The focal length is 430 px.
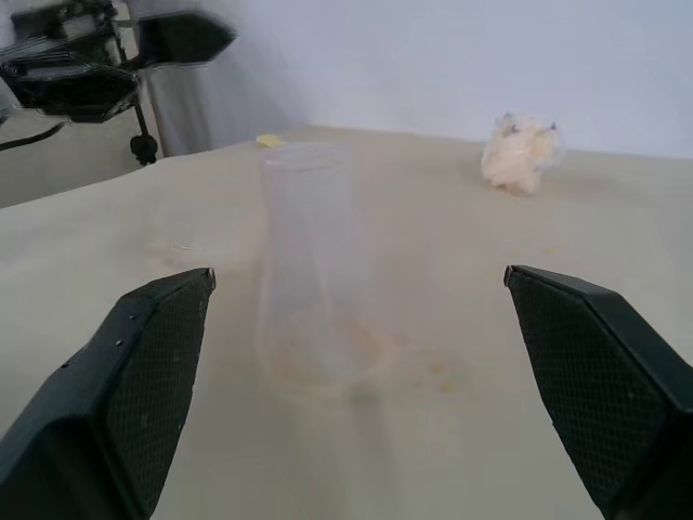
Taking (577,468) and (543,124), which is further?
(543,124)

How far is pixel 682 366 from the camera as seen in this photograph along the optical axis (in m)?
0.061

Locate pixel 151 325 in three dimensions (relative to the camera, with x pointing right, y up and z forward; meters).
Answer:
(-0.031, -0.011, 0.070)

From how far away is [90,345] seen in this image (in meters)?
0.065

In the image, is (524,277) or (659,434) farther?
(524,277)

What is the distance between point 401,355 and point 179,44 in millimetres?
240

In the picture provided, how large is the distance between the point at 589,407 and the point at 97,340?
8.0 cm

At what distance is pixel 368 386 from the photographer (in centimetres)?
24.8

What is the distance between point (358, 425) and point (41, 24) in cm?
27.8

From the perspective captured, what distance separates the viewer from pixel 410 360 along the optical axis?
26.5 centimetres

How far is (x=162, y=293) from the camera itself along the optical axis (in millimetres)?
78

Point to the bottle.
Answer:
[313,270]

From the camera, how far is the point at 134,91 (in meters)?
0.250

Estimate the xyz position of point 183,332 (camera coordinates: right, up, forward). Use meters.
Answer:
(-0.030, -0.014, 0.082)

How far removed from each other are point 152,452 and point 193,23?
267 millimetres

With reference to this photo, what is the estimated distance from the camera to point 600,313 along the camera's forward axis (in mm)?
70

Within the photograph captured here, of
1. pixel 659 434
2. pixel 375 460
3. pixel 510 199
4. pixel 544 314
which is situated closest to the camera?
pixel 659 434

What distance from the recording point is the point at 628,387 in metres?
0.062
